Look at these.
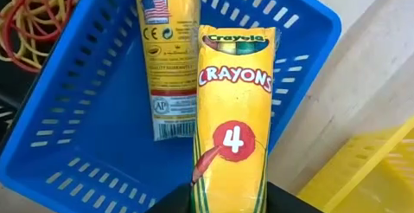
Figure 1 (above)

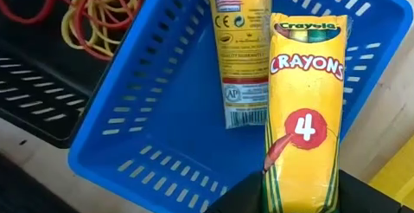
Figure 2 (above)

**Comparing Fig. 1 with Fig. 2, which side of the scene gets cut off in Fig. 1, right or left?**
left

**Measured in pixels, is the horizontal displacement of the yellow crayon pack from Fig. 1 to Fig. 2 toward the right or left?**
right

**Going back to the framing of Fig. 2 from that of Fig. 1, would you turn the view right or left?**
left

